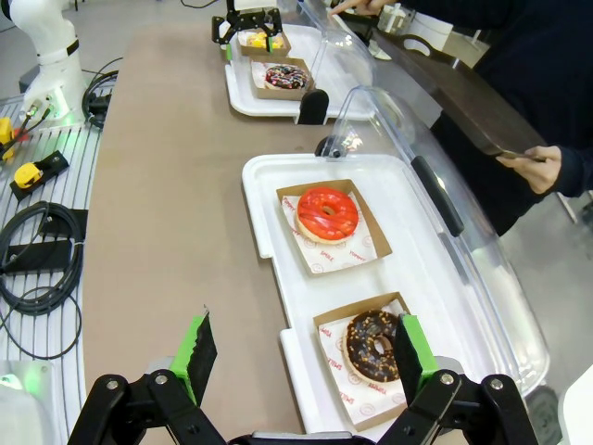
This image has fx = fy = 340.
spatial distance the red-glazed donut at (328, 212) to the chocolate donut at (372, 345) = 19.6 cm
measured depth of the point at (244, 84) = 66.6 cm
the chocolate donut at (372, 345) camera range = 37.6 cm
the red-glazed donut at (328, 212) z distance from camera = 47.7 cm
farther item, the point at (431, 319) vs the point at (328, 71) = The point at (328, 71)
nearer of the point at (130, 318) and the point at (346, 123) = The point at (130, 318)
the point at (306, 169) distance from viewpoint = 53.8 cm
